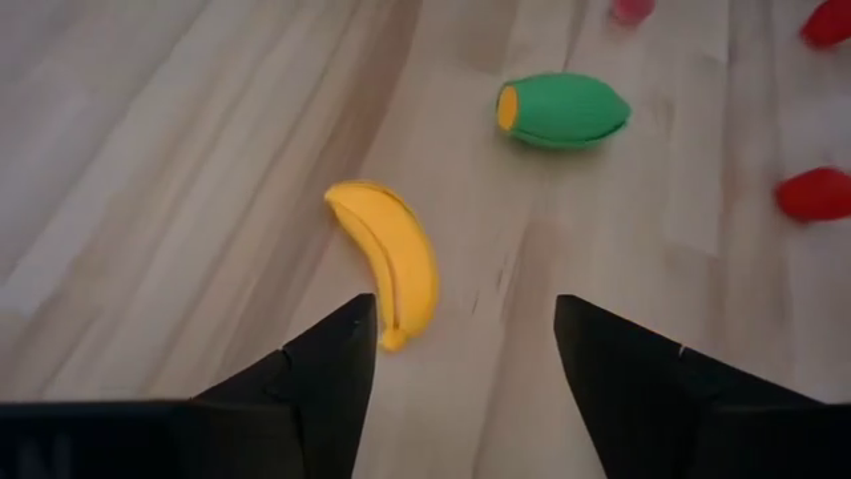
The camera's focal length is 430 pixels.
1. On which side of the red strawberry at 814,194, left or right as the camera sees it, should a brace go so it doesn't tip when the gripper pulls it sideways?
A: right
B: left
B
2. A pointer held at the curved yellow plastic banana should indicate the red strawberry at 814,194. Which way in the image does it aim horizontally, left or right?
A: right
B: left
A
